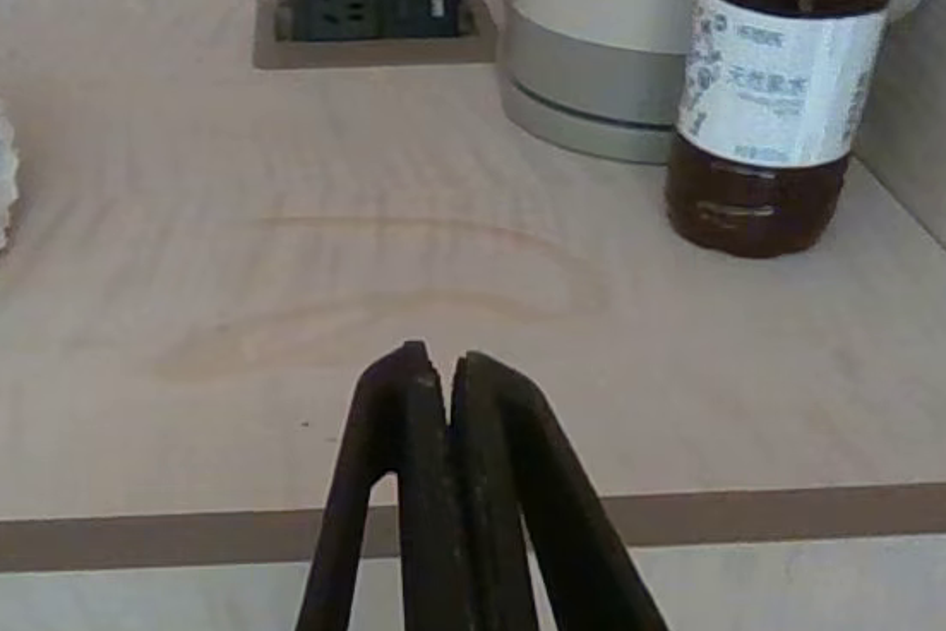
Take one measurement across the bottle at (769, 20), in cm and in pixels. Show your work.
Physical span ≈ 5.9 cm
Opposite edges: (695, 4), (878, 44)
Span in pixels = √((878 − 695)² + (44 − 4)²) = 187 px
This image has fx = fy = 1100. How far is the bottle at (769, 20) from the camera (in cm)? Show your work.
Distance = focal length × physical span / span in pixels = 1100 × 5.9 / 187 = 34.7 cm
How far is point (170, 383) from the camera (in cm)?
35.2
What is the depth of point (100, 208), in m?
0.45
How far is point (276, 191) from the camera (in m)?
0.46
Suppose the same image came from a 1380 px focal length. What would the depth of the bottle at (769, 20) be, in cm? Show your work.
Distance = focal length × physical span / span in pixels = 1380 × 5.9 / 187 = 43.5 cm
